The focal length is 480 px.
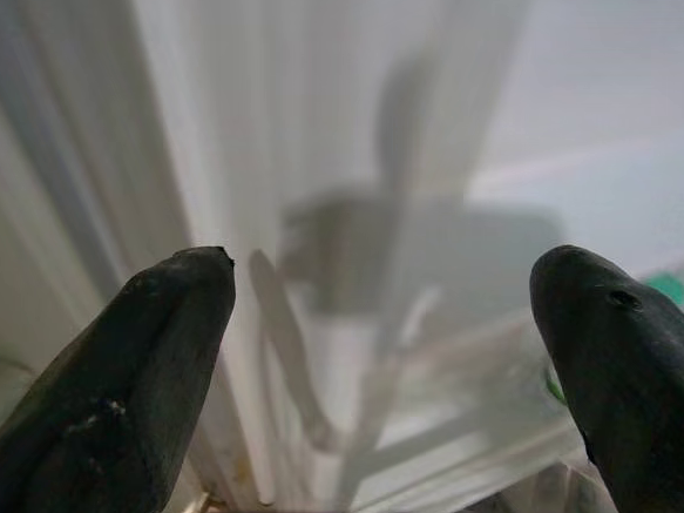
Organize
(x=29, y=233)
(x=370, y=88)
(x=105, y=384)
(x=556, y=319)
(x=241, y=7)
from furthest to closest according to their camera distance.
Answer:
(x=29, y=233)
(x=370, y=88)
(x=241, y=7)
(x=556, y=319)
(x=105, y=384)

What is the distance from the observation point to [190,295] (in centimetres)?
7.9

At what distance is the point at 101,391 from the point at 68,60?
0.323 ft

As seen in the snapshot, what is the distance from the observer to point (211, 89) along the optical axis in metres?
0.127

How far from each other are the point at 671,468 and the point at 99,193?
0.163 meters

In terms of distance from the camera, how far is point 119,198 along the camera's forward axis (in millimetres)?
158

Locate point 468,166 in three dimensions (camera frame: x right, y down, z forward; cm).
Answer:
(5.2, -3.7, 19.1)

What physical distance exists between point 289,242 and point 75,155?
71mm

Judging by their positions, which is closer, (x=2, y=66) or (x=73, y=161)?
(x=2, y=66)

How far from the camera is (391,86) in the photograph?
150 mm

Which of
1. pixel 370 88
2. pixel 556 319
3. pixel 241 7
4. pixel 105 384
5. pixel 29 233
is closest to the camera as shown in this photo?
pixel 105 384

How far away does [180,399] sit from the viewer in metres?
0.076

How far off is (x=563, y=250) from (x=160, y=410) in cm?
8.2

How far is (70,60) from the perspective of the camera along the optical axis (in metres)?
0.120

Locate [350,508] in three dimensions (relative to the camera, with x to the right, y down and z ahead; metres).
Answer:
(0.007, 0.226, 0.425)

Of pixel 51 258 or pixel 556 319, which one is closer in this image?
pixel 556 319

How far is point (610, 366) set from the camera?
2.79 inches

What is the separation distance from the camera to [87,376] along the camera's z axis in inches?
2.41

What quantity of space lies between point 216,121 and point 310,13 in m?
0.039

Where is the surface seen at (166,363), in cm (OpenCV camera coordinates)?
(-2.6, 1.6, 7.0)

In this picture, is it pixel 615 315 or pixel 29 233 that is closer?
pixel 615 315

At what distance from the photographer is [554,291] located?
0.302 feet
